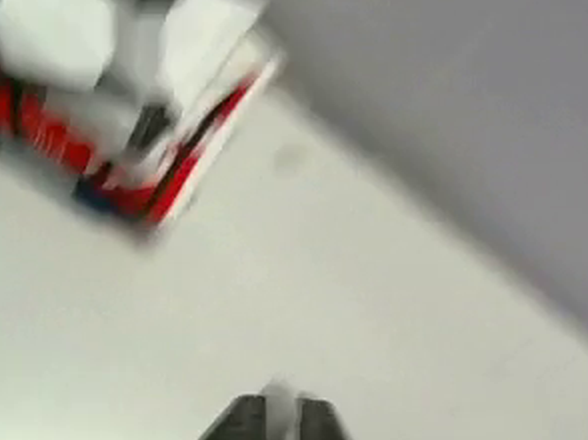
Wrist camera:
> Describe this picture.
A blurry, tilted view shows a pale surface with a red, white and black object in the upper left, a grey area in the upper right, and dark gripper tips at the bottom edge.
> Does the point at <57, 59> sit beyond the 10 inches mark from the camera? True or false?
true
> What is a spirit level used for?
It is used to check whether a surface is perfectly horizontal or vertical.
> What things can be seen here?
A pale flat surface, a red and white item with black parts, a plain grey area, and the dark tips of a gripper.
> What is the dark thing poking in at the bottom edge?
It looks like the tips of the gripper that the camera is mounted on.
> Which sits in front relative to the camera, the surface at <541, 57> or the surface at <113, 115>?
the surface at <113, 115>
